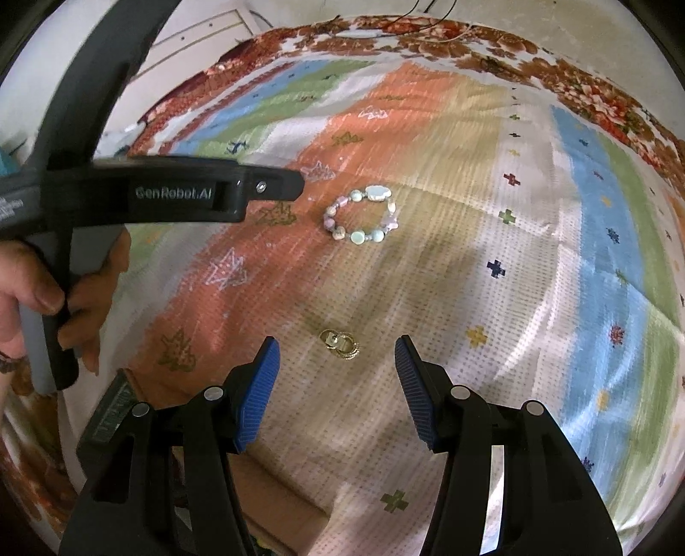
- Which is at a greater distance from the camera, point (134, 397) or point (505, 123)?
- Point (505, 123)
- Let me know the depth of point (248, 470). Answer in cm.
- 12.7 centimeters
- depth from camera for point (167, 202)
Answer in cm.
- 7.0 centimeters
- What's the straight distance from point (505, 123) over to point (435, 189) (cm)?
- 20.8 centimeters
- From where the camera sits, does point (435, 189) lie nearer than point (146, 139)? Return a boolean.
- True
